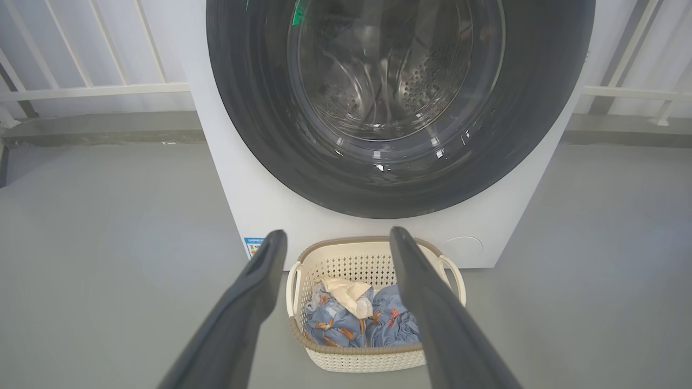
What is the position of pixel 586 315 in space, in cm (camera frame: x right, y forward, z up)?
(51.3, 54.1, -26.3)

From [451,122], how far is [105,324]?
0.785 m

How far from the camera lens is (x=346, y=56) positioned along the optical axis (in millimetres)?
411

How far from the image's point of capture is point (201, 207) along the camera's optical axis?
33.79 inches

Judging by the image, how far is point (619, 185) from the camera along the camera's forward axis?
93.0 cm

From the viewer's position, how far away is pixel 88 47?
1002 millimetres

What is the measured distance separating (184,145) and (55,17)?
0.635m

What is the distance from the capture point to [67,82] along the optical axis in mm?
1075

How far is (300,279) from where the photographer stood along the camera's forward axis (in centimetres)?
49.6

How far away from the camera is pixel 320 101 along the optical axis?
16.92 inches

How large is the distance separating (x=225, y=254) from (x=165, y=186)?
46.0 centimetres

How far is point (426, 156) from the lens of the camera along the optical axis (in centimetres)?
44.5

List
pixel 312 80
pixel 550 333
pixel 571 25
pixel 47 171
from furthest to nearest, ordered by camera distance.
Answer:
pixel 47 171 → pixel 550 333 → pixel 312 80 → pixel 571 25

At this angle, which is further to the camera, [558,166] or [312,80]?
[558,166]

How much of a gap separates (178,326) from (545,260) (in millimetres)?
862

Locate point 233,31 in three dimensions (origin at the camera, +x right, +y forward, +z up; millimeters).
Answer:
(-131, 318, 191)

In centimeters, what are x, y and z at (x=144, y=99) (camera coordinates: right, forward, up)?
(-91.6, 121.3, 42.2)

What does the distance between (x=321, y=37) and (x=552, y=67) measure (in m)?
0.307

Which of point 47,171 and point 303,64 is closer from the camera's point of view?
point 303,64

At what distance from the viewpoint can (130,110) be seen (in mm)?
1240

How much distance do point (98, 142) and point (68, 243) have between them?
0.695 m

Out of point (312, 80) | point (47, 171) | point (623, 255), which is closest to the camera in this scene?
point (312, 80)

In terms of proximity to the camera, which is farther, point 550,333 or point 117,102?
point 117,102
